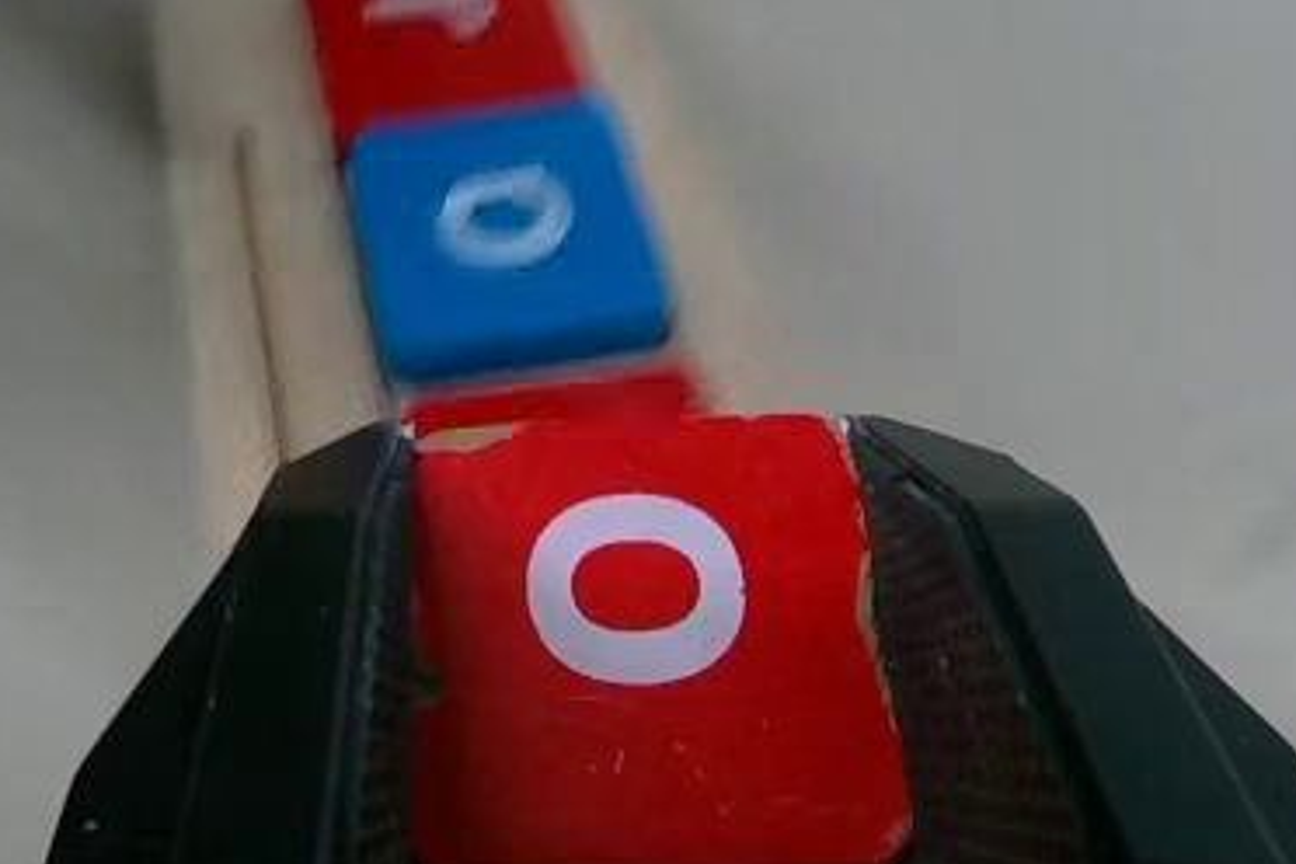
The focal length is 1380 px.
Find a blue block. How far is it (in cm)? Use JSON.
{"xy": [506, 256], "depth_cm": 13.9}
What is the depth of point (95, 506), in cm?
14.0
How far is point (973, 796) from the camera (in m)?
0.072
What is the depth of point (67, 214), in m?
0.159
